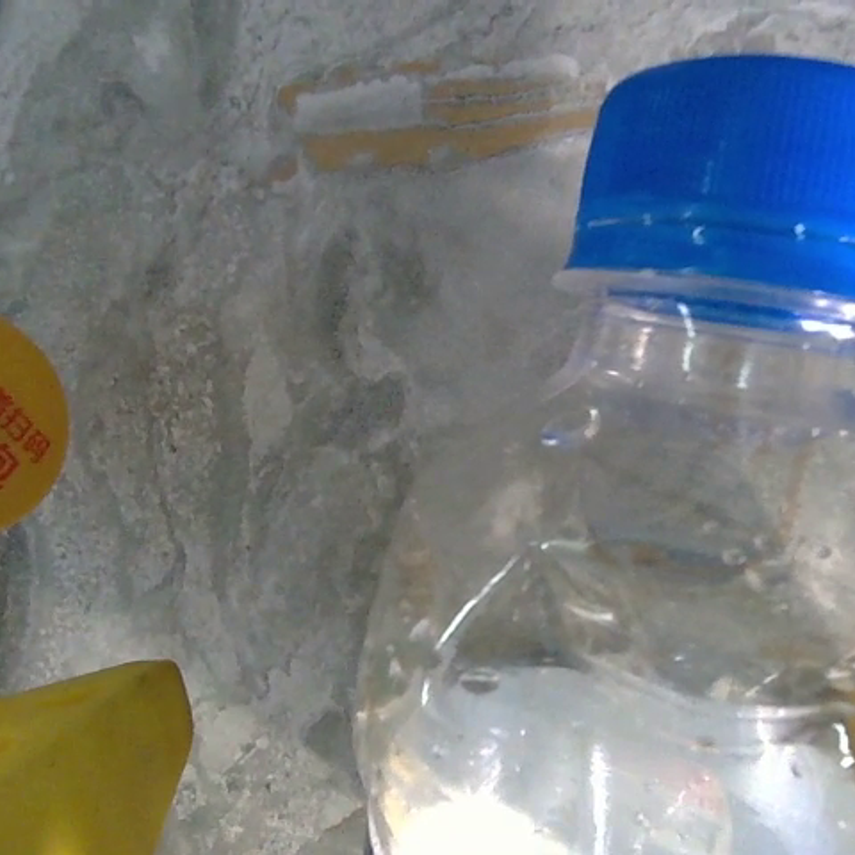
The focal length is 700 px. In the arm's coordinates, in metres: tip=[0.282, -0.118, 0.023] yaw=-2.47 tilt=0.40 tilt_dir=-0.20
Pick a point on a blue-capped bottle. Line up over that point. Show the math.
Blue-capped bottle: pixel (677, 622)
Where the gripper would land: (516, 691)
Offset right in the image ≈ 0.021 m
Offset up in the image ≈ 0.010 m
Image right, in the arm's axes = (cos(yaw), sin(yaw)) = (cos(-2.47), sin(-2.47)) = (-0.783, -0.622)
Image up, in the arm's axes = (-sin(yaw), cos(yaw)) = (0.622, -0.783)
Move = offset right × image right + offset up × image up = 0.021 × (-0.783, -0.622) + 0.010 × (0.622, -0.783) = (-0.010, -0.021) m
New position = tip + move = (0.282, -0.118) + (-0.010, -0.021) = (0.272, -0.139) m
Length of the move = √((-0.010)² + (-0.021)²) = 0.023 m
Already lined up (within 0.02 m)? 0.023 ≥ 0.02, so no
